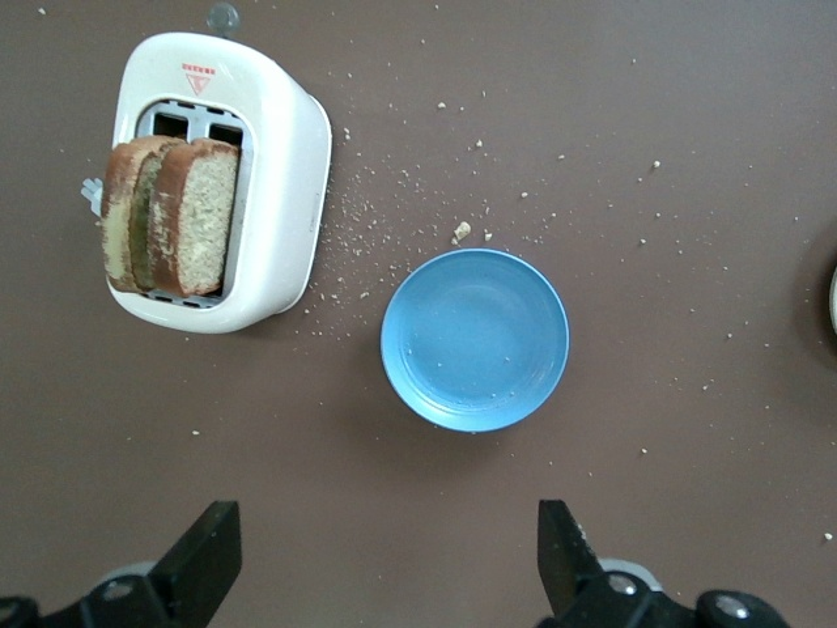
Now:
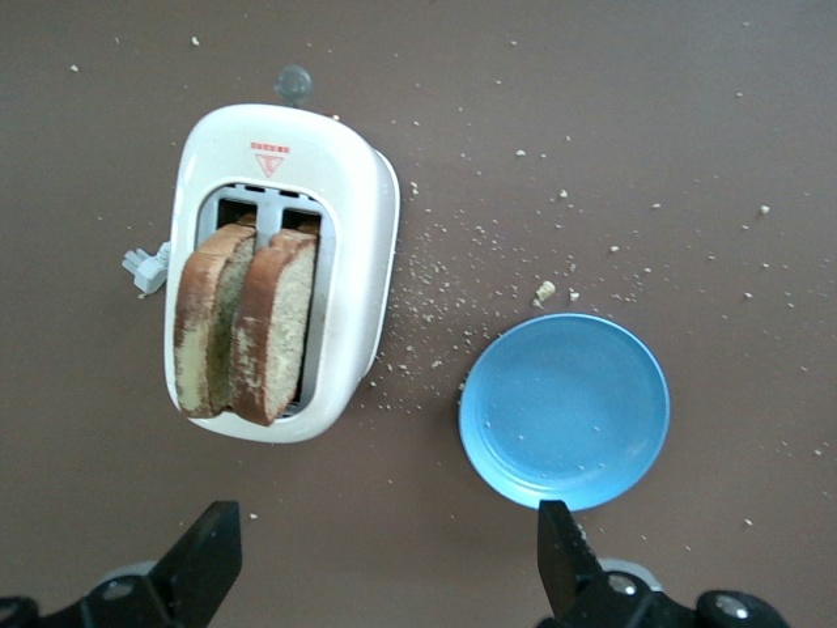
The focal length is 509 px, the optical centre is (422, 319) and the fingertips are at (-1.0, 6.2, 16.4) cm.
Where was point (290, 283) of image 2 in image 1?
[205, 176]
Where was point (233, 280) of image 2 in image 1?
[157, 171]
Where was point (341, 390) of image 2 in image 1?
[259, 286]
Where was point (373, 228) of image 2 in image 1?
[290, 146]
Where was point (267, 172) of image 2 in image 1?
[196, 90]
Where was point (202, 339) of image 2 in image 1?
[124, 212]
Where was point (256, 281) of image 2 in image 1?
[171, 165]
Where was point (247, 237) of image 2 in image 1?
[176, 143]
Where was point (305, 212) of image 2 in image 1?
[229, 128]
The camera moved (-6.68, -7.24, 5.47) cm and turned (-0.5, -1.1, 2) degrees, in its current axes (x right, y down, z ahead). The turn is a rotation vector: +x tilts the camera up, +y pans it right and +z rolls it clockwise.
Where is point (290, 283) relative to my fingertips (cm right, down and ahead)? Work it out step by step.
Same point in image 1: (205, 176)
Lens distortion: small
Corrected for the turn = (205, 176) rotated by (0.5, 1.1, -2) degrees = (211, 180)
Disparity in y = 180 - 283 = -103 px
Pixels from centre = 180 - 319 = -139 px
Depth = (focal length · move down - pixels from centre · move ahead) / disparity = (509 · (-7.24) - (-139) · 5.47) / (-103) = (-3685.16 - (-760.33)) / (-103) = -2924.83 / (-103) = 28.4 cm
Right of the camera = (x - centre x) · depth / focal length = (290 - 422) · 28.4 / 509 = -7.4 cm
Down from the camera = (y - centre y) · depth / focal length = (283 - 319) · 28.4 / 509 = -2.0 cm
From the fingertips = (right, down, depth) - fingertips = (-7.4, -2.0, 28.4) - (-1.0, 6.2, 16.4) = (-6.4, -8.2, 12.0) cm
Between the fingers? no
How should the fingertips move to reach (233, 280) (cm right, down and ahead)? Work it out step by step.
Same point in image 1: (157, 171)
Lens distortion: small
Corrected for the turn = (157, 171) rotated by (0.5, 1.1, -2) degrees = (164, 177)
Disparity in y = 177 - 280 = -103 px
Pixels from centre = 177 - 319 = -142 px
Depth = (focal length · move down - pixels from centre · move ahead) / disparity = (509 · (-7.24) - (-142) · 5.47) / (-103) = (-3685.16 - (-776.74)) / (-103) = -2908.42 / (-103) = 28.2 cm
Right of the camera = (x - centre x) · depth / focal length = (233 - 422) · 28.2 / 509 = -10.5 cm
Down from the camera = (y - centre y) · depth / focal length = (280 - 319) · 28.2 / 509 = -2.2 cm
From the fingertips = (right, down, depth) - fingertips = (-10.5, -2.2, 28.2) - (-1.0, 6.2, 16.4) = (-9.5, -8.4, 11.8) cm
Between the fingers? no
